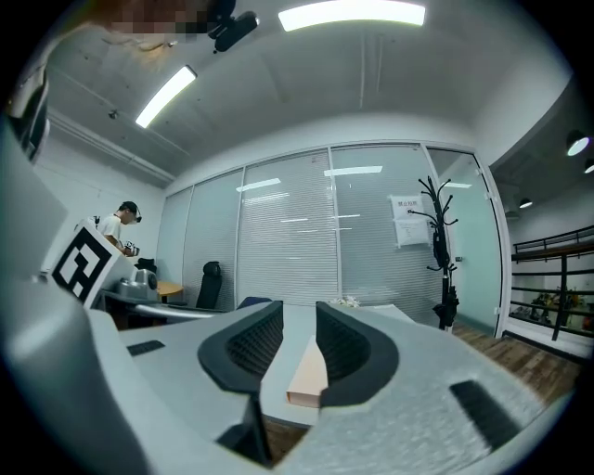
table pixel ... [298, 337]
